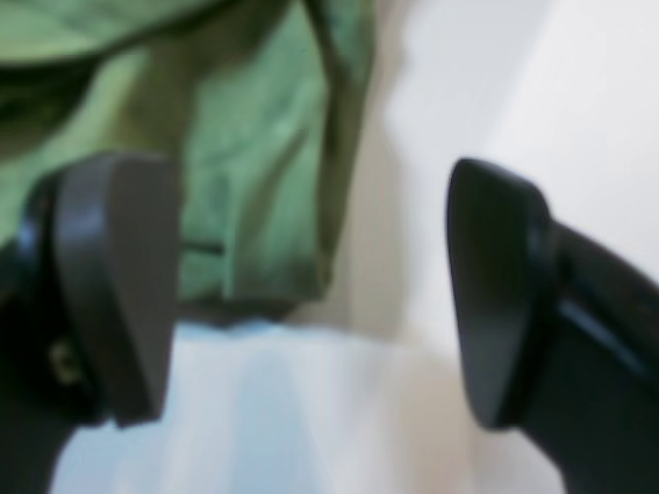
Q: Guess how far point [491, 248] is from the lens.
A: About 94mm.
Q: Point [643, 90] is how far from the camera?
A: It's 194mm away.
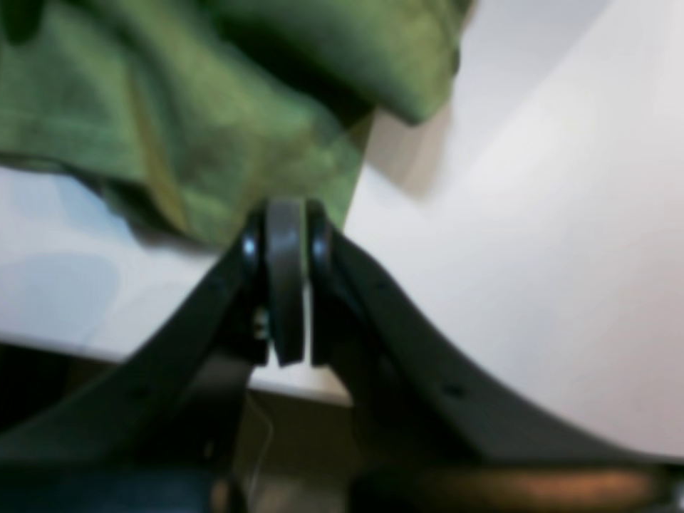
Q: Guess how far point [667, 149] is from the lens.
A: About 265mm.
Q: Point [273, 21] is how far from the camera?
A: It's 139mm away.
